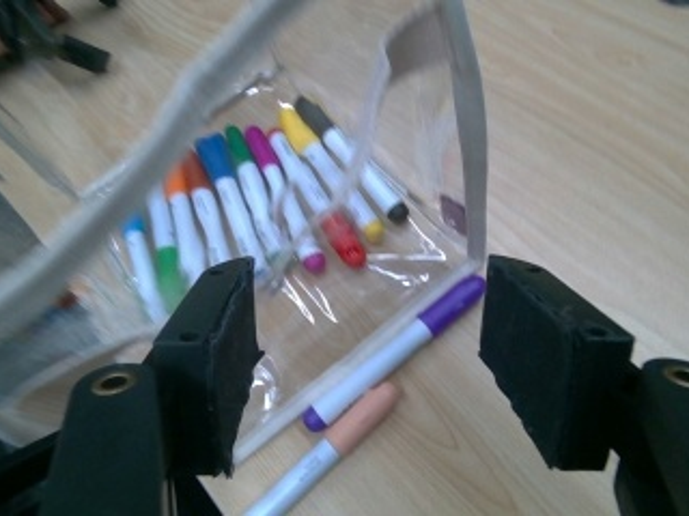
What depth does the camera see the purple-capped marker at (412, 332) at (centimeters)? ~27.5 cm
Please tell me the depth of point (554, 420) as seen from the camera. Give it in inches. ~3.1 in
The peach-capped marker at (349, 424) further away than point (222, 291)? Yes
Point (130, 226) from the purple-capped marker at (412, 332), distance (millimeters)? ~210 mm
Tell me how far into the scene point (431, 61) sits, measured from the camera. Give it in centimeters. ~17.0 cm
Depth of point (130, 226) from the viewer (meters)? ~0.328 m
